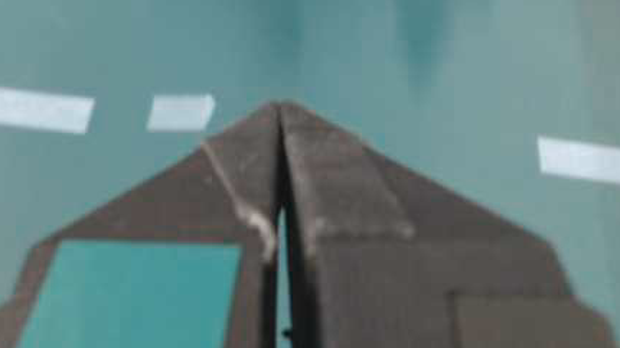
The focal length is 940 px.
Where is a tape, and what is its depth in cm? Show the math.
Pixel: (175, 114)
Opposite edges: (150, 112), (212, 112)
Apparent span = 212 - 150 = 62 px
Real span ≈ 2.7 cm
Distance = focal length * real span / apparent span = 940 * 2.7 / 62 = 40.9 cm
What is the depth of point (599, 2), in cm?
46.0
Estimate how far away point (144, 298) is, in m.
0.08
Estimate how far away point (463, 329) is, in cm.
7.9
